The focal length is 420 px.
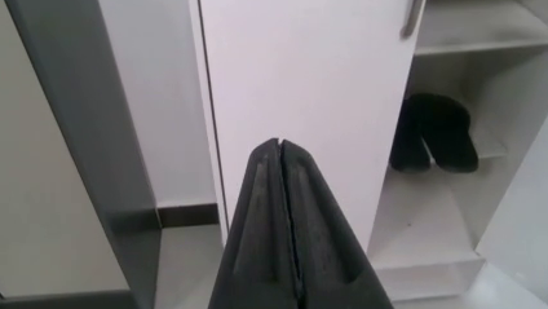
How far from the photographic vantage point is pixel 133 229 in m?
0.775

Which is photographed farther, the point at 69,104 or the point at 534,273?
the point at 534,273

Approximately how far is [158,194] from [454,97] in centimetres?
66.6

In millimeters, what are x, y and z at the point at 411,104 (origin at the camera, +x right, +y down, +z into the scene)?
(245, -89, 794)

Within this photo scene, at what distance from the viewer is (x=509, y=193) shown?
71.1 cm

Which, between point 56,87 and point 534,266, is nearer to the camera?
point 56,87

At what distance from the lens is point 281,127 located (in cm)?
55.8

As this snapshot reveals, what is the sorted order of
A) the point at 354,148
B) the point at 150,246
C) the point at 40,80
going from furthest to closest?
the point at 150,246
the point at 354,148
the point at 40,80

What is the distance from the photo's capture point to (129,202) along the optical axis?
0.771 metres

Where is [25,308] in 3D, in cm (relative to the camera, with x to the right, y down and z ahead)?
(-49.9, 30.8, 80.7)

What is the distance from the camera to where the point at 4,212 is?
59.4 cm

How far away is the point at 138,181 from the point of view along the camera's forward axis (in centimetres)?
85.1

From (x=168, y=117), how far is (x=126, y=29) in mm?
190

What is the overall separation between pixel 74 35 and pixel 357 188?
17.91 inches

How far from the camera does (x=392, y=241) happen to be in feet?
2.806

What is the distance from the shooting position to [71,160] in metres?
0.542

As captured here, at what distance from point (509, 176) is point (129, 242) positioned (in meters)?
0.653

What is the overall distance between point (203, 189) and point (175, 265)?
7.41 inches

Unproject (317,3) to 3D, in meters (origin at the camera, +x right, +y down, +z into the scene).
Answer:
(0.043, -0.157, 0.457)

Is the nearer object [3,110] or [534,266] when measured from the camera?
[3,110]

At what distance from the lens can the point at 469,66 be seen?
0.837 metres

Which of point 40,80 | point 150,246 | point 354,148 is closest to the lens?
point 40,80

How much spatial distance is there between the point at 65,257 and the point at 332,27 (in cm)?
54.8
